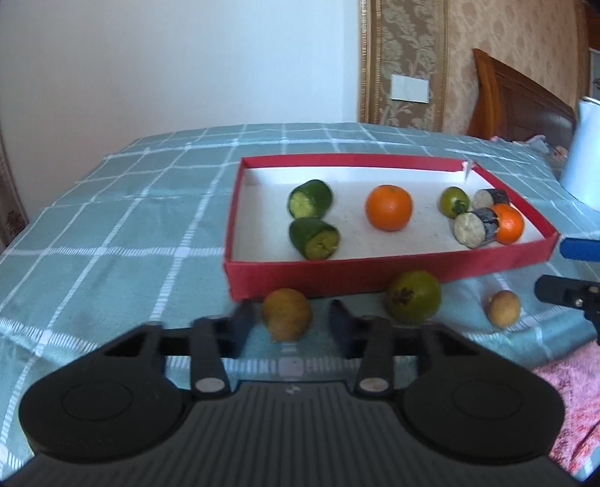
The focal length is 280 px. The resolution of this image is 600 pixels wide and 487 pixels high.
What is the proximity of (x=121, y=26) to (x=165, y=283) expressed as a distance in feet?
2.663

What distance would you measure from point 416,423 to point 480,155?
0.621m

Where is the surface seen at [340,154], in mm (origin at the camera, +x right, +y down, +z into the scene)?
(56, -95, 312)

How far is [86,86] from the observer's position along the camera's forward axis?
564 mm

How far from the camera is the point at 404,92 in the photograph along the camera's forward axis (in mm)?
804

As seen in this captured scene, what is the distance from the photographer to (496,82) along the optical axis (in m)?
0.830

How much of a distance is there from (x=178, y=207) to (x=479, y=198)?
1.080 feet

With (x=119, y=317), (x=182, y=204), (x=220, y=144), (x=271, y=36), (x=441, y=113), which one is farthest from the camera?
(x=441, y=113)

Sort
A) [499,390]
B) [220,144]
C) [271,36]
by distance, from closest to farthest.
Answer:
[499,390]
[220,144]
[271,36]

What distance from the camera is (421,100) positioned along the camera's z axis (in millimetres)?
836

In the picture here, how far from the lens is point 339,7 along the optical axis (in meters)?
0.666

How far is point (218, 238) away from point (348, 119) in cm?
76.4

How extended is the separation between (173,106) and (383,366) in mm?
850

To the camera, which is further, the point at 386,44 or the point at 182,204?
the point at 386,44

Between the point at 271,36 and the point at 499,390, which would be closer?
the point at 499,390

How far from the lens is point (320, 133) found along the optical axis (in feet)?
1.750

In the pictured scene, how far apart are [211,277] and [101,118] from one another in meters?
0.780

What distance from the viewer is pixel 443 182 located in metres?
0.331

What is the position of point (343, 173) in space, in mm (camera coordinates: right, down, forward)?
(60, -74, 318)

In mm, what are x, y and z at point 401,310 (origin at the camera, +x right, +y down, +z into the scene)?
(62, 42, 146)

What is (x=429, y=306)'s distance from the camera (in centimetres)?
14.3

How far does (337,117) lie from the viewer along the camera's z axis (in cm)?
87.6

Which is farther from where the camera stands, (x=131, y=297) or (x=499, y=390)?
(x=131, y=297)
